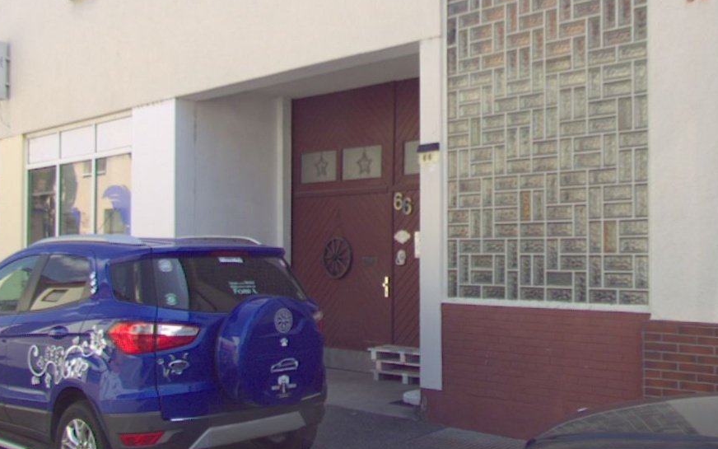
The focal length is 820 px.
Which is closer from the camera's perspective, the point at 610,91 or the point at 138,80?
the point at 610,91

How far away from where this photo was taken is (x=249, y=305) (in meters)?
4.91

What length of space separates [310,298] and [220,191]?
5.11m

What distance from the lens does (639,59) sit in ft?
19.8

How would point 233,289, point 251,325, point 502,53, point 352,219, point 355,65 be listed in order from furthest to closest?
point 352,219
point 355,65
point 502,53
point 233,289
point 251,325

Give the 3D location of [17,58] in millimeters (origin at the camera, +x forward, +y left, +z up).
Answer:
(13343, 5380, 2554)

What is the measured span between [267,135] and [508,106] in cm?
499

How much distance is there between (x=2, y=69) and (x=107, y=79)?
3230 mm

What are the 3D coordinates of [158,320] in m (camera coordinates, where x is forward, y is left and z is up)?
(4.80, 1.15, -0.54)

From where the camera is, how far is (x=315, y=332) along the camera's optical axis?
5172 millimetres

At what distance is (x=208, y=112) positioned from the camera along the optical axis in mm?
10429

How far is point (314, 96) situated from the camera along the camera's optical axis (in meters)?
11.1

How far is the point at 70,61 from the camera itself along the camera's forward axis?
39.6 feet

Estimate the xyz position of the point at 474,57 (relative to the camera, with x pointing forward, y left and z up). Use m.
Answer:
(7.07, -1.00, 1.40)

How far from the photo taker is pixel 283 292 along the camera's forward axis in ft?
19.6

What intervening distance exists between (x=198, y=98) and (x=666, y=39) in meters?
6.15

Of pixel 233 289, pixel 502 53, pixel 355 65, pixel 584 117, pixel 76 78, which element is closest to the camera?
pixel 233 289

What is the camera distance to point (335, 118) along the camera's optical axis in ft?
35.2

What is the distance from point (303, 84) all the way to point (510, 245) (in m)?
4.66

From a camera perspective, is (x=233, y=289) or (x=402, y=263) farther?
(x=402, y=263)

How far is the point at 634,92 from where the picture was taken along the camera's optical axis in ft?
19.2

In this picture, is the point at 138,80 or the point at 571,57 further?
the point at 138,80

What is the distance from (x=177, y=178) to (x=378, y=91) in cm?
266
